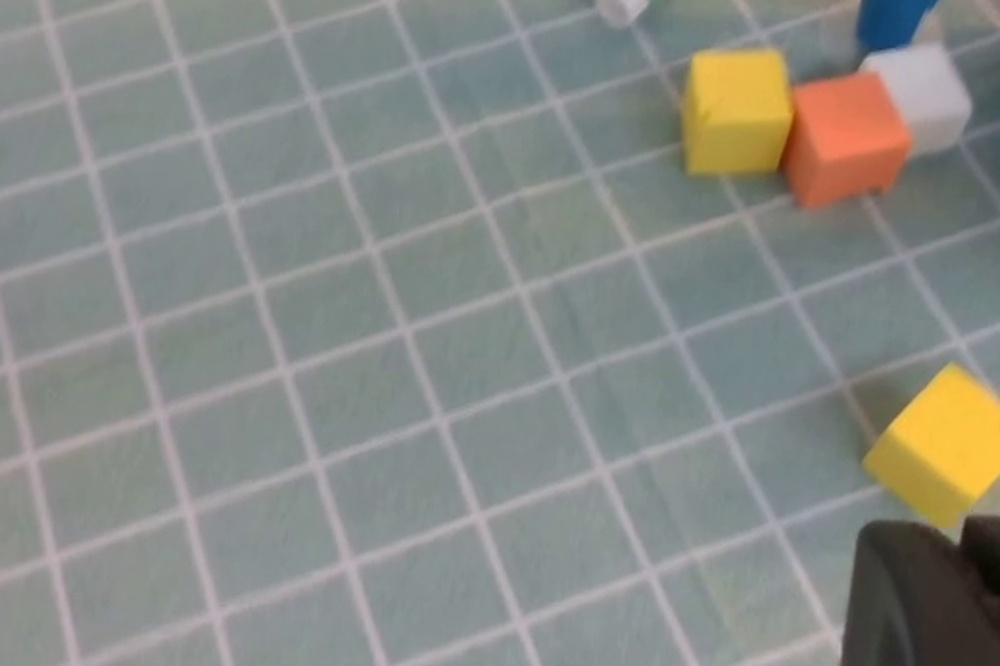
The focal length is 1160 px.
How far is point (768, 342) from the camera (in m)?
0.45
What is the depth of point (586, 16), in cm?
53.1
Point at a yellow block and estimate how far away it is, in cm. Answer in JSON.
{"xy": [952, 442], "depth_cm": 39.0}
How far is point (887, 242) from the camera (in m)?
0.47
